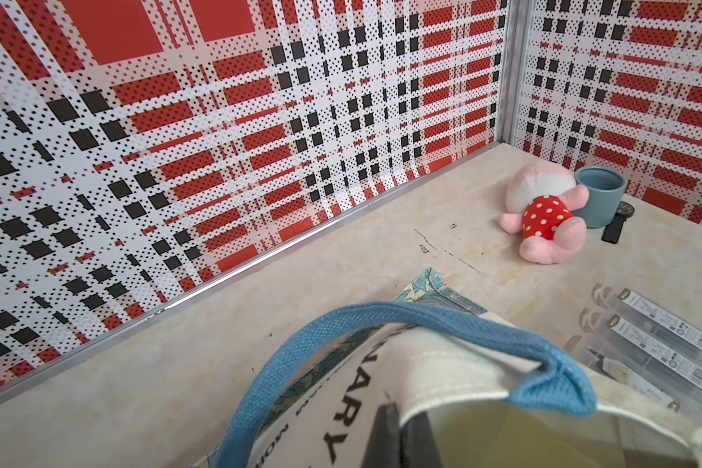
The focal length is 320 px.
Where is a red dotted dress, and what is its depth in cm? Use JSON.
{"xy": [545, 212], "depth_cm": 48.8}
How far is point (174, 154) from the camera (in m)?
0.454
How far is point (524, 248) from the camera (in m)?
0.492
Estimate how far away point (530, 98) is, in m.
0.754
